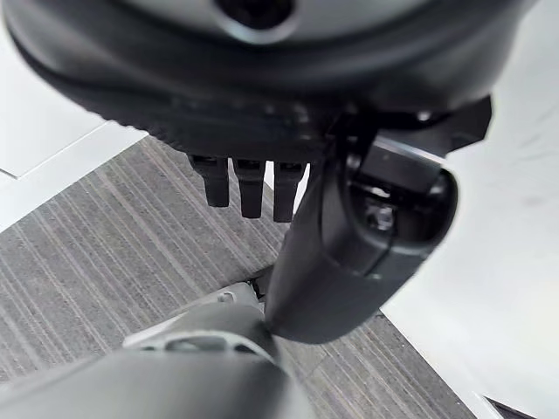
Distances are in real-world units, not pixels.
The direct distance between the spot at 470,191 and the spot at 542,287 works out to 10.6 cm.
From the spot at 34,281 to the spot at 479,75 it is 79.7 cm.
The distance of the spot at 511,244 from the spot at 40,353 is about 80.7 cm.
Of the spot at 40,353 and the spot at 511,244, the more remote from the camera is the spot at 40,353.
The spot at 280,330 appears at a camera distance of 7.7 cm.
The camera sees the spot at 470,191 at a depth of 21.2 cm.
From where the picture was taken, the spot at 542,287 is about 22.1 cm away.
